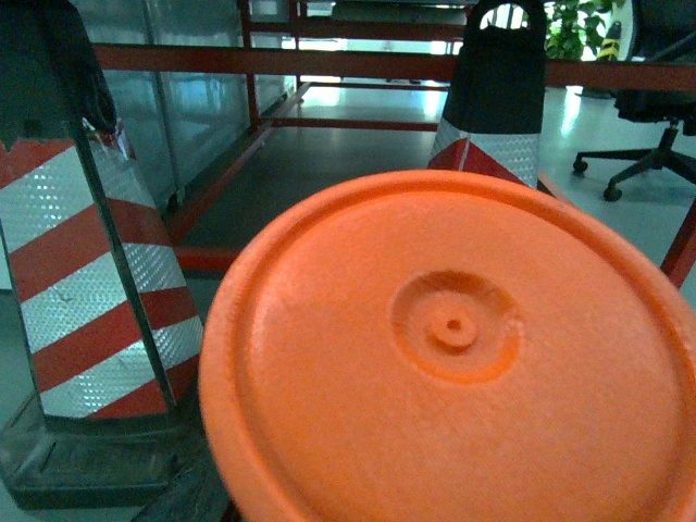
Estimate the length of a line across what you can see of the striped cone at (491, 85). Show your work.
True size ~ 11.3 cm
Edge pixels: (453, 78), (543, 95)
Size in pixels = sqrt((543 - 453)**2 + (95 - 78)**2) = 92 px
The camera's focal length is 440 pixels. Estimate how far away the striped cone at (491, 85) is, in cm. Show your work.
Depth = focal length * true size / size in pixels = 440 * 11.3 / 92 = 54.0 cm
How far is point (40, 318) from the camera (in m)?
0.574
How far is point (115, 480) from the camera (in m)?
0.623
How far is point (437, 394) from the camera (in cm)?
7.6
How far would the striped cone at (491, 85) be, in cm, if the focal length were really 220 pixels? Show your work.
Depth = focal length * true size / size in pixels = 220 * 11.3 / 92 = 27.0 cm
